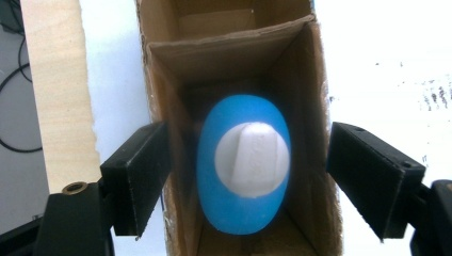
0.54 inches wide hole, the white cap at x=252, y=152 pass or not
No.
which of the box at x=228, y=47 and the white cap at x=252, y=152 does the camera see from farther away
The box.
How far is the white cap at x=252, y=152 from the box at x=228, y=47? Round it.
3 inches.
